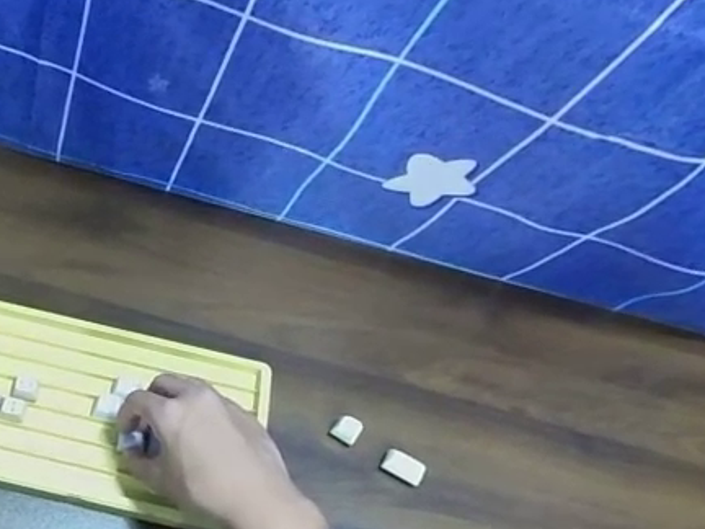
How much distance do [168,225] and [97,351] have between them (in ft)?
0.56

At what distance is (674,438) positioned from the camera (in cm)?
71.0

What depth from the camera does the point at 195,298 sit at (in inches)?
24.26

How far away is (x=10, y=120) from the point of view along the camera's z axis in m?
0.62

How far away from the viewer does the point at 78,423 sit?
493 mm

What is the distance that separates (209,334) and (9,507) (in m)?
0.21

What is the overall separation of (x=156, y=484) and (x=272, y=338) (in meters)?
0.20

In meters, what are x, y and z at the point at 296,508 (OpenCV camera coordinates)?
(-0.028, 0.144, 0.420)

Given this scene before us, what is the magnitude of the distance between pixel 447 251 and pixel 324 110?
21.0cm

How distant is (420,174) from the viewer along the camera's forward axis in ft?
2.07

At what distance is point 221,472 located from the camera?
1.369ft

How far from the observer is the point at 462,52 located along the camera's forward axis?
20.93 inches

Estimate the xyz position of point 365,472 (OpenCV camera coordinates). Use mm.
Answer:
(9, 162, 572)

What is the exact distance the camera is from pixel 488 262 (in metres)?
0.73

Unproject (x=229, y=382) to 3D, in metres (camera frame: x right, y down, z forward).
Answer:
(-0.086, 0.095, 0.568)

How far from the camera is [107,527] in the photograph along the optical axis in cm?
46.4
